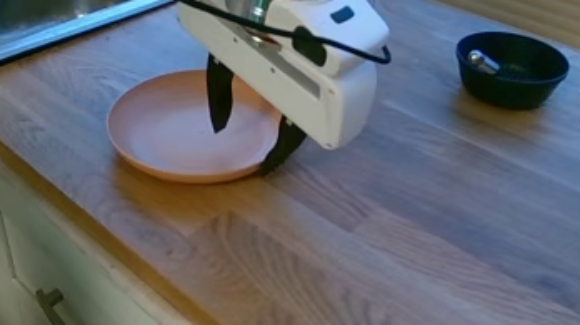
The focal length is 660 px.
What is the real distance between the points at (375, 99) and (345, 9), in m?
0.076
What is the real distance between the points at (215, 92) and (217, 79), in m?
0.016
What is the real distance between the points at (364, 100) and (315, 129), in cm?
4.8
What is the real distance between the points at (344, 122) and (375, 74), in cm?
4.4
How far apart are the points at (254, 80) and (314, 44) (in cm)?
10.1
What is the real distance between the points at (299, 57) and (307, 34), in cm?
2.8
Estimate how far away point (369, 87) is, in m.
0.487
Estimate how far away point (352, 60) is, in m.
0.457
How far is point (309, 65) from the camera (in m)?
0.480
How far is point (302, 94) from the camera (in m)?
0.512
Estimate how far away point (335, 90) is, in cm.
47.3
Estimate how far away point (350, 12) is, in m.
0.475
